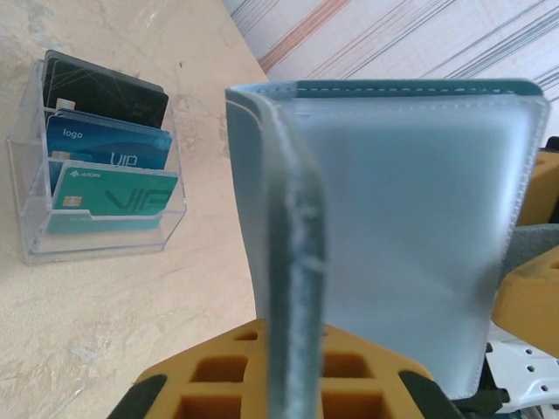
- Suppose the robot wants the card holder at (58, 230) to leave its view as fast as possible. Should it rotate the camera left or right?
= right
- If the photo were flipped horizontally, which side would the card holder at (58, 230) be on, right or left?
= right
